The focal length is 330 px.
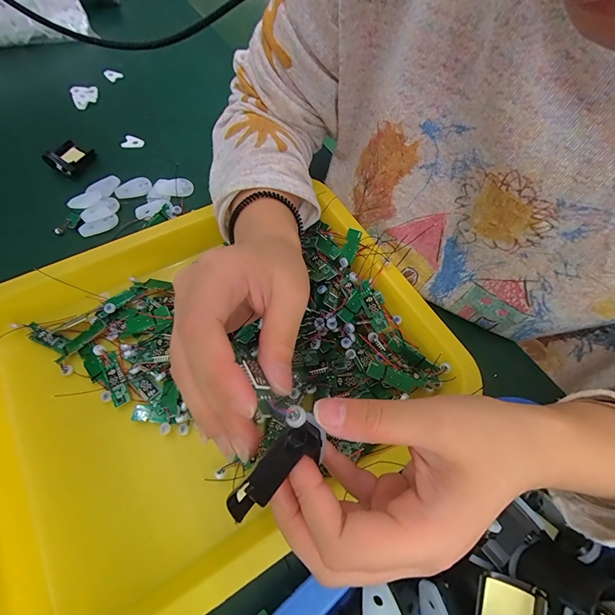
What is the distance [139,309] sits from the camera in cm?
27.9

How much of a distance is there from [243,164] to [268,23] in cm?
10.2

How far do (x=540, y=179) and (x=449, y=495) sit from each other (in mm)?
164

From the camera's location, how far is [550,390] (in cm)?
25.5

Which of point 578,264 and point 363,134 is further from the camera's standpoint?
point 363,134

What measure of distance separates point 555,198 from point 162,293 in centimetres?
27.9

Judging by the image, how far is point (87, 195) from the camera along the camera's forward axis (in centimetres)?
32.6

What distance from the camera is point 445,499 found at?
123mm

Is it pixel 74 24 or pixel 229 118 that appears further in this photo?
pixel 74 24

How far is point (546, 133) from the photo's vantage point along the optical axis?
6.58 inches

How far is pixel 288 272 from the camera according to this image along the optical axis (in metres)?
0.17

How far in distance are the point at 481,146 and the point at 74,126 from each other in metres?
0.43

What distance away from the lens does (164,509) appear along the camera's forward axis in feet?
0.72

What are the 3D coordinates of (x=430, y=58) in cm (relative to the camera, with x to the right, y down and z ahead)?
(6.9, -14.0, 18.5)

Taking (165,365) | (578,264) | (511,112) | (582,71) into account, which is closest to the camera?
(582,71)

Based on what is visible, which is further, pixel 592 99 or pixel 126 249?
pixel 126 249

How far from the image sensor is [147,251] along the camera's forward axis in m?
0.29

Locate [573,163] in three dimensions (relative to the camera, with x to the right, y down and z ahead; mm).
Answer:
(133, -72, 165)

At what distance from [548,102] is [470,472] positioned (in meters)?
0.18

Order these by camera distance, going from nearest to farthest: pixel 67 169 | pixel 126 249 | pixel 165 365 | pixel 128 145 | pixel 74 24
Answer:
pixel 165 365
pixel 126 249
pixel 67 169
pixel 128 145
pixel 74 24

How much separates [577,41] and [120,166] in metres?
0.39

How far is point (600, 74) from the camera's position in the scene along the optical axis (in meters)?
0.14

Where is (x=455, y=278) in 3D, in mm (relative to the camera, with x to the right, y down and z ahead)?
(121, -24, 269)
